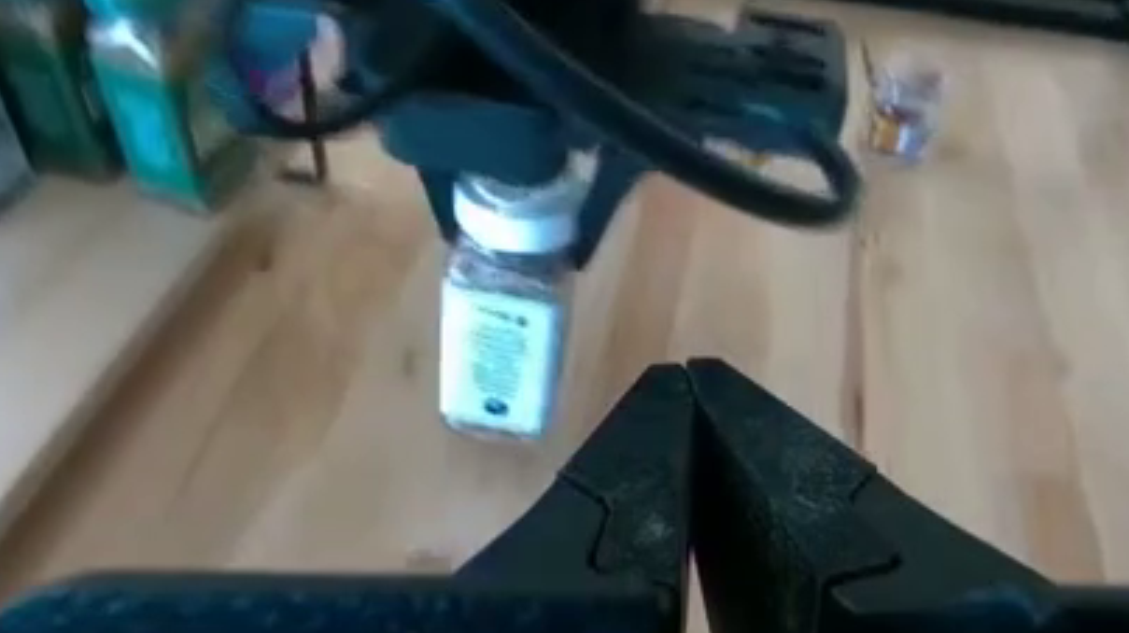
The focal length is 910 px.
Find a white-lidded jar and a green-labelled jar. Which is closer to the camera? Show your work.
White-lidded jar: at (508, 281), depth ≈ 30.4 cm
Green-labelled jar: at (189, 158), depth ≈ 37.4 cm
Comparison: 30.4 < 37.4
Closer: white-lidded jar
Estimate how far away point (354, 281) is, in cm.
43.6
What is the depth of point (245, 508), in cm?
34.4
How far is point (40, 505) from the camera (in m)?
0.338
